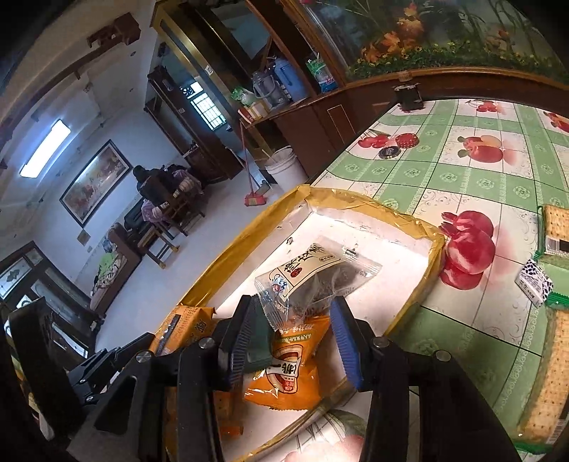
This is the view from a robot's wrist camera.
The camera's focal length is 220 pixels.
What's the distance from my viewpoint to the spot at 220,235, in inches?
88.7 in
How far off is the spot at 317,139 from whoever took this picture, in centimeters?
137.2 cm
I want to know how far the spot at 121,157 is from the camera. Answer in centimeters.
342.9 cm
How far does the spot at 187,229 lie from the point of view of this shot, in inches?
118.3 in
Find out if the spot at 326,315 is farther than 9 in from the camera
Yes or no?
no
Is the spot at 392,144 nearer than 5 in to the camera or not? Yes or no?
no
